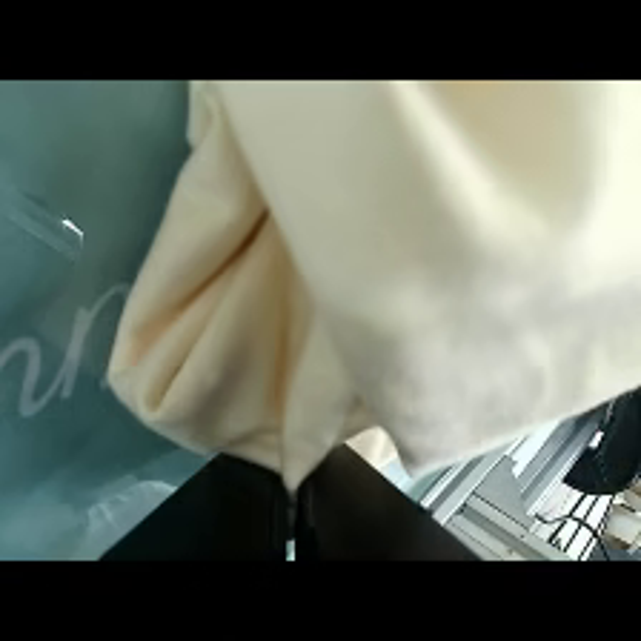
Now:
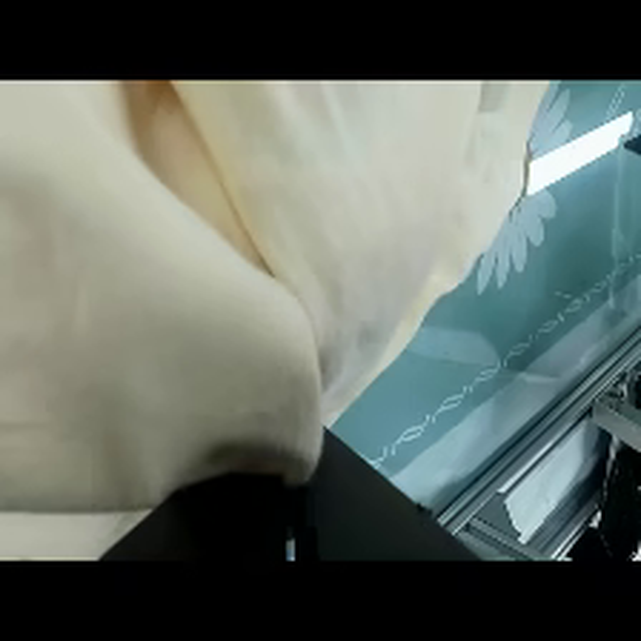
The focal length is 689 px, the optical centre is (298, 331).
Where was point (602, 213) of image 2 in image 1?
out of view
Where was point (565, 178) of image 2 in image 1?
out of view
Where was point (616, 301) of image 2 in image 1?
out of view
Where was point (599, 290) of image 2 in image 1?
out of view
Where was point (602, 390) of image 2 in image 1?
out of view
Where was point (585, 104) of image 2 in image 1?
out of view
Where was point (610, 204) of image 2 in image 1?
out of view
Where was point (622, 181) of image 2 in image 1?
out of view
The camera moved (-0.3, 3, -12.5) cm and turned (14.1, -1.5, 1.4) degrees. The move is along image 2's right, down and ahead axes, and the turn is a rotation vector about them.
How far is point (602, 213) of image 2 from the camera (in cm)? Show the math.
Match in image 1: out of view, so can't triangulate
Depth by eye ~ 44.7 cm
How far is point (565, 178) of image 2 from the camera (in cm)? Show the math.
Match in image 1: out of view, so can't triangulate
Depth by eye ~ 39.5 cm
